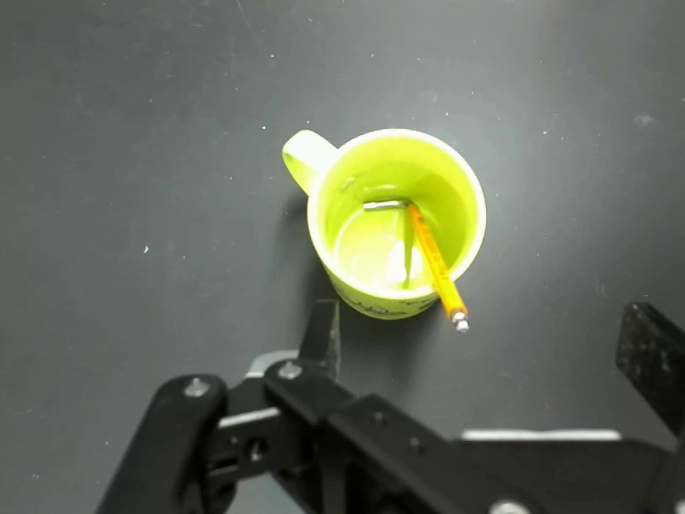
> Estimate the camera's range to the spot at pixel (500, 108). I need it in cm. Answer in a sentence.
The spot at pixel (500, 108) is at a depth of 36.5 centimeters.
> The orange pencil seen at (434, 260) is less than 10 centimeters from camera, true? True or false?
False
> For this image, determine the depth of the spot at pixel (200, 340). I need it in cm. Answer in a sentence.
The distance from the camera to the spot at pixel (200, 340) is 34.1 centimeters.
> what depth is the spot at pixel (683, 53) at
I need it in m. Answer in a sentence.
Measured from the camera, the spot at pixel (683, 53) is 0.366 meters away.
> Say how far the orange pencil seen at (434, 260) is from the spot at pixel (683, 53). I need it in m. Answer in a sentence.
Measured point to point, the orange pencil seen at (434, 260) and the spot at pixel (683, 53) are 0.282 meters apart.
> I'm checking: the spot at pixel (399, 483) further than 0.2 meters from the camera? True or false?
False
